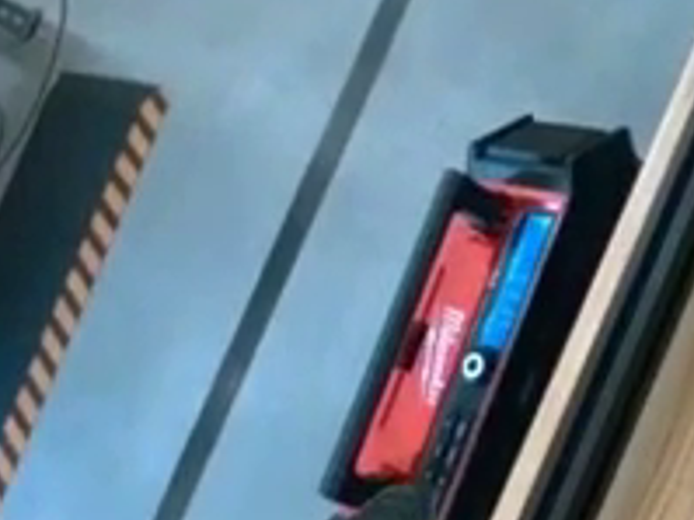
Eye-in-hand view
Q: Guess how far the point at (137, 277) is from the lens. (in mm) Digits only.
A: 2381
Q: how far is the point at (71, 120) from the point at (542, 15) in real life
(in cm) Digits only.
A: 139.3
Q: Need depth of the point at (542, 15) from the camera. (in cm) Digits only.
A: 182.1
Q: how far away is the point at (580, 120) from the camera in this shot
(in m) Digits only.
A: 1.682
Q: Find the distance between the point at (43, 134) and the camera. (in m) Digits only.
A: 2.903
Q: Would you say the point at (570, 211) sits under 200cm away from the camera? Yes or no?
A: Yes
